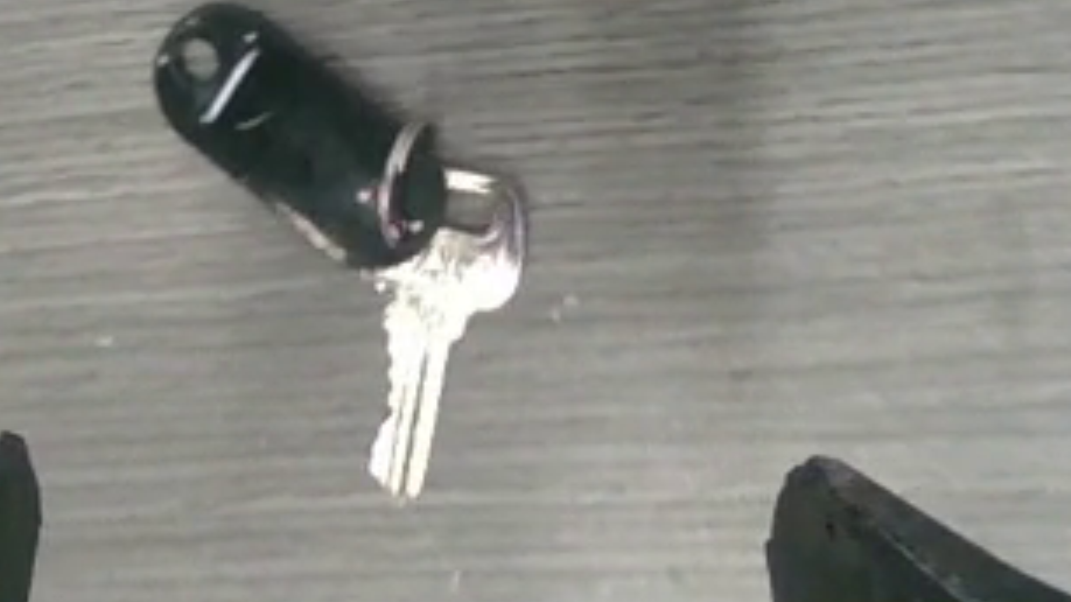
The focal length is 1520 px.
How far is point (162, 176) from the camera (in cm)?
22.9
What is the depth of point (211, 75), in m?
0.220
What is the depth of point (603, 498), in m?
0.228
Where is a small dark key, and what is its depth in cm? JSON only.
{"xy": [264, 106], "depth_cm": 21.7}
